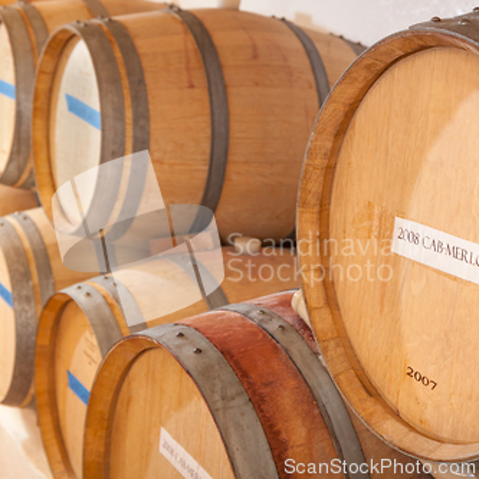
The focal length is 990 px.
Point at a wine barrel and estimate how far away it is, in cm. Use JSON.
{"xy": [186, 108], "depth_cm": 271.8}
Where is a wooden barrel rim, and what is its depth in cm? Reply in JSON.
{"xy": [216, 115], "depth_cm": 273.7}
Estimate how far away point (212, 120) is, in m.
2.74
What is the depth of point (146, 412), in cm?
244.9
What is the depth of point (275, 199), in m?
2.87
